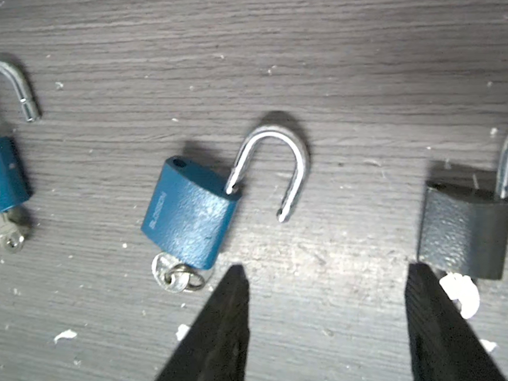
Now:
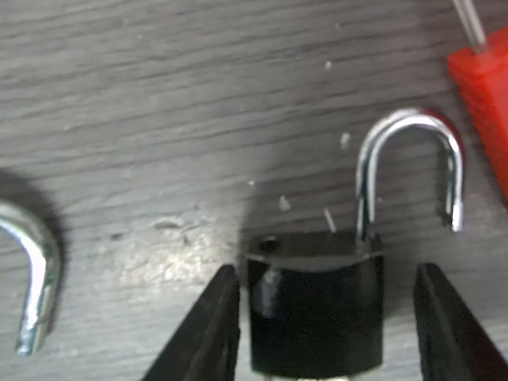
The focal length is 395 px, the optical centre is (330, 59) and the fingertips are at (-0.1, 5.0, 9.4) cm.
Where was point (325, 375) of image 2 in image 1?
[464, 273]
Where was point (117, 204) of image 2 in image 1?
[345, 145]
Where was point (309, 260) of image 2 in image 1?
[464, 198]
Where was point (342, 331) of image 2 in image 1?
[479, 247]
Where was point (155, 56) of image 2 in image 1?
[384, 62]
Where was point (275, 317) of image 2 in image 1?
[438, 228]
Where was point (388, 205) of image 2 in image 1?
out of view
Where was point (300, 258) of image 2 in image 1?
[458, 196]
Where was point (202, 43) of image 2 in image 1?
[413, 59]
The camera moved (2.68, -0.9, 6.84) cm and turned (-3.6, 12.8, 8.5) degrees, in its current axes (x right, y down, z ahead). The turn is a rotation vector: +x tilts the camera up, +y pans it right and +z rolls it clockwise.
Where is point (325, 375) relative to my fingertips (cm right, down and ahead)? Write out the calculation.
Same point in image 1: (464, 273)
Lens distortion: small
With the camera's turn undone = (464, 273) rotated by (3.6, -12.8, -8.5) degrees = (394, 218)
Shift in y = 218 - 375 = -157 px
Pixels from centre = 218 - 59 = 159 px
Depth = (focal length * move down - pixels from centre * move ahead) / shift = (395 * (-0.9) - 159 * 6.84) / (-157) = (-355.5 - 1087.56) / (-157) = -1443.06 / (-157) = 9.2 cm
Right of the camera ~ -0.1 cm
Down from the camera ~ 6.9 cm
From the fingertips = (right, down, depth) - fingertips = (-0.1, 6.9, 9.2) - (-0.1, 5.0, 9.4) = (0.0, 1.9, -0.2) cm
Between the fingers? maybe
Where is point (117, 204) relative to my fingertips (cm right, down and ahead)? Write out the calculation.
Same point in image 1: (345, 145)
Lens distortion: small
With the camera's turn undone = (345, 145) rotated by (3.6, -12.8, -8.5) degrees = (267, 124)
Shift in x = 267 - 117 = 150 px
Pixels from centre = 267 - 330 = -63 px
Depth = (focal length * move right - pixels from centre * move ahead) / shift = (395 * 2.68 - (-63) * 6.84) / 150 = (1058.6 - (-430.92)) / 150 = 1489.52 / 150 = 9.9 cm
Right of the camera ~ -5.3 cm
Down from the camera ~ 3.4 cm
From the fingertips = (right, down, depth) - fingertips = (-5.3, 3.4, 9.9) - (-0.1, 5.0, 9.4) = (-5.2, -1.6, 0.5) cm
Between the fingers? no
